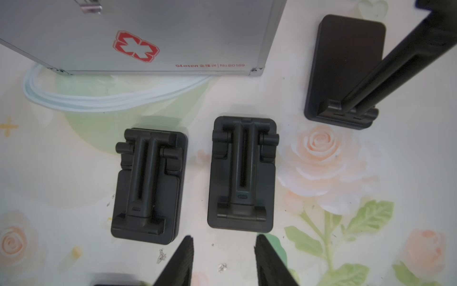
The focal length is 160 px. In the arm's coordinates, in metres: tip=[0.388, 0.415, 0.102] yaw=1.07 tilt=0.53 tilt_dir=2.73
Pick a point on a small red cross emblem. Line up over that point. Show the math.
Small red cross emblem: pixel (129, 44)
Where the gripper would land: (229, 208)
Offset right in the picture ~ -0.085 m
Offset up in the picture ~ 0.136 m
Picture right, in the arm's axes = (cos(yaw), sin(yaw)) = (cos(1.07), sin(1.07)) = (0.480, 0.877)
Picture up, in the arm's axes = (-sin(yaw), cos(yaw)) = (-0.877, 0.480)
Move = offset right * picture right + offset up * picture up = -0.085 * (0.480, 0.877) + 0.136 * (-0.877, 0.480) = (-0.160, -0.009) m
New position = tip + move = (0.388, 0.415) + (-0.160, -0.009) = (0.228, 0.406) m
Distance to move = sqrt((-0.160)**2 + (-0.009)**2) = 0.160 m
Lined up already (within 0.02 m)? 0.160 >= 0.02, so no
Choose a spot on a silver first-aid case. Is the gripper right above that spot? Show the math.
Silver first-aid case: pixel (143, 37)
Where the gripper would land: (229, 208)
Offset right in the picture ~ -0.068 m
Offset up in the picture ~ 0.136 m
Picture right, in the arm's axes = (cos(yaw), sin(yaw)) = (cos(1.07), sin(1.07)) = (0.480, 0.877)
Picture up, in the arm's axes = (-sin(yaw), cos(yaw)) = (-0.877, 0.480)
Move = offset right * picture right + offset up * picture up = -0.068 * (0.480, 0.877) + 0.136 * (-0.877, 0.480) = (-0.152, 0.006) m
New position = tip + move = (0.388, 0.415) + (-0.152, 0.006) = (0.236, 0.421) m
Distance to move = sqrt((-0.152)**2 + 0.006**2) = 0.152 m
Lined up (within 0.02 m)? 0.152 >= 0.02, so no
